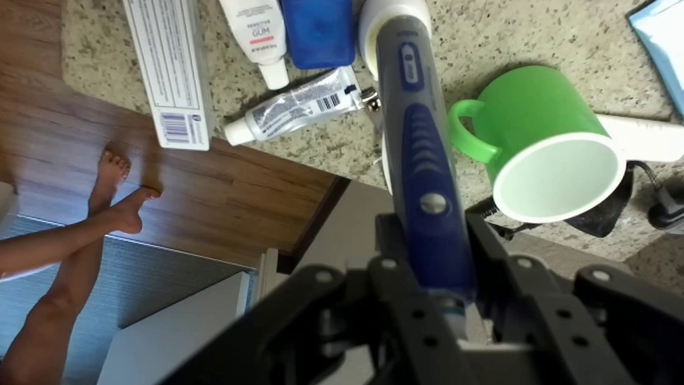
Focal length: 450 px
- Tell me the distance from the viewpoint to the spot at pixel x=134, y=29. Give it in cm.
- 26.1 cm
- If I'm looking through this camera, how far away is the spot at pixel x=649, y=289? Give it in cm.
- 11.4 cm
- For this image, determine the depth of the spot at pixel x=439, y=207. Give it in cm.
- 15.6 cm
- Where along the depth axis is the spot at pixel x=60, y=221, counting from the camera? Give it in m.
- 1.834 m
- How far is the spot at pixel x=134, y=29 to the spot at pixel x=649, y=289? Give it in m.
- 0.272 m
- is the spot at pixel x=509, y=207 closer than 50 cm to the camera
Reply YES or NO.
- YES
